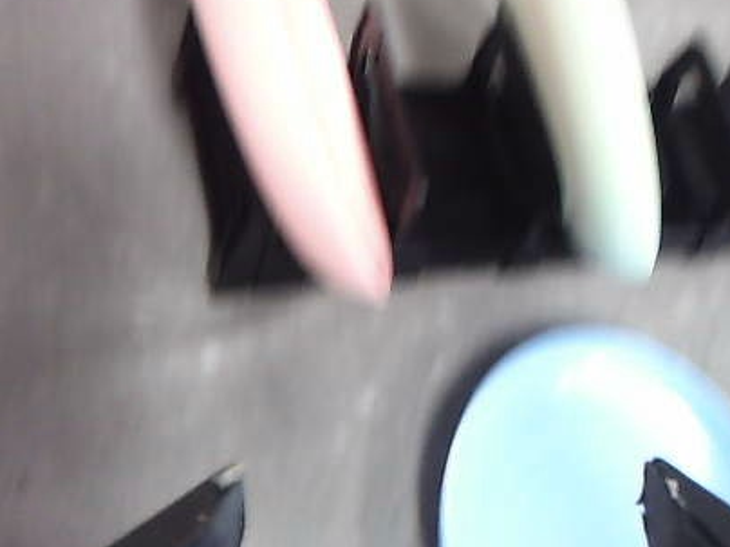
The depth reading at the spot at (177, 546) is 3.9 inches.
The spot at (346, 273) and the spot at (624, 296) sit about 9.7 inches from each other.
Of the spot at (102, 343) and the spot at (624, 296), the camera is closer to the spot at (102, 343).
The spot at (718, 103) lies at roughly 18.4 inches from the camera.
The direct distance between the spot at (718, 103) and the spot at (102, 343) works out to 14.2 inches.
